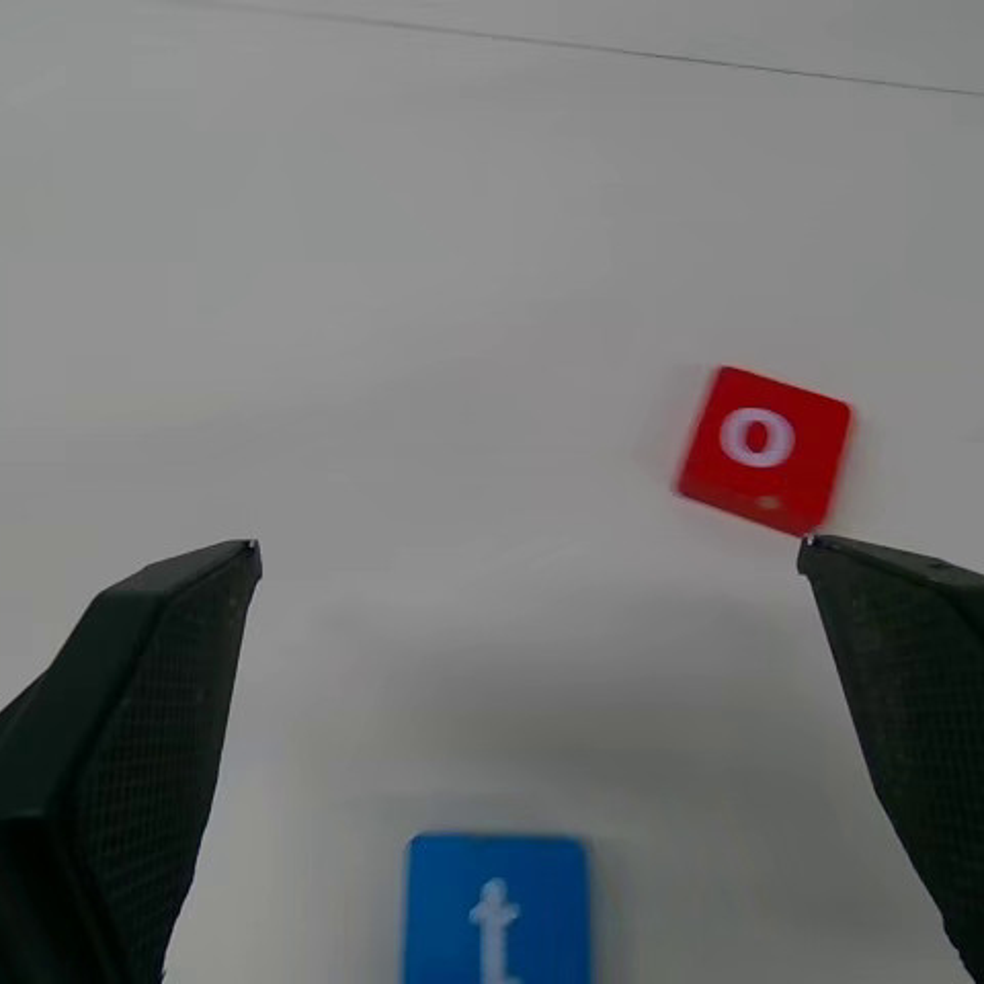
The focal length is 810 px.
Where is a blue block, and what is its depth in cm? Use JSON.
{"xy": [497, 907], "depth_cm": 12.4}
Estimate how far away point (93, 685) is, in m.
0.065
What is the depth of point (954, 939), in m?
0.072
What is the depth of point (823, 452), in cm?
16.3
